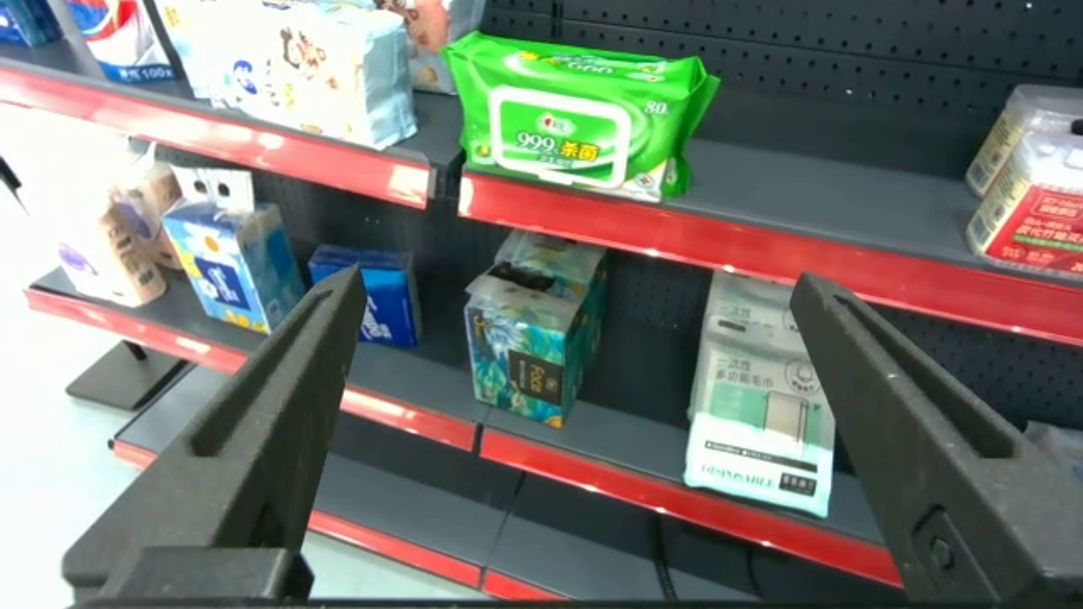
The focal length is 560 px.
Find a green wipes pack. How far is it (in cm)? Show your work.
Location: (576, 110)
Edges: (460, 107), (694, 131)
Size in pixels = √((694 − 460)² + (131 − 107)²) = 235 px
Actual size ≈ 18.7 cm
Depth = focal length × actual size / size in pixels = 560 × 18.7 / 235 = 44.6 cm
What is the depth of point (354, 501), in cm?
99.8
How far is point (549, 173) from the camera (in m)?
0.465
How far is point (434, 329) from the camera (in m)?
0.878
